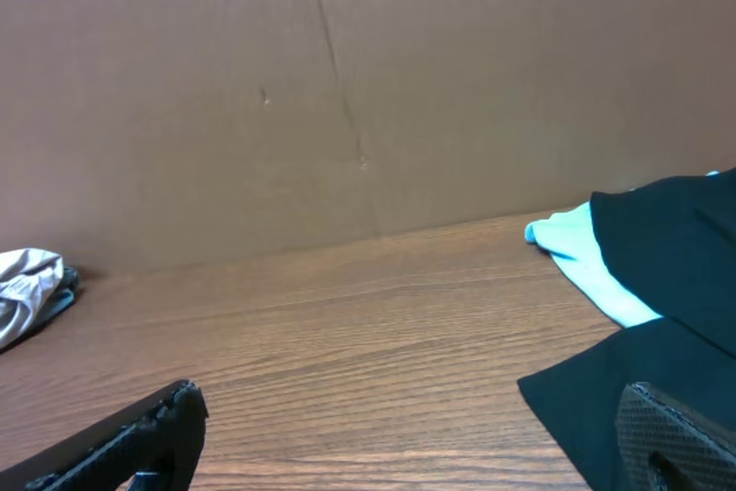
what's the side-to-side gap from the fingers to the black garment at column 724, row 244
right by 11.0 inches

if the hand moves 15 inches straight ahead, does it still fall short of the black garment at column 724, row 244
no

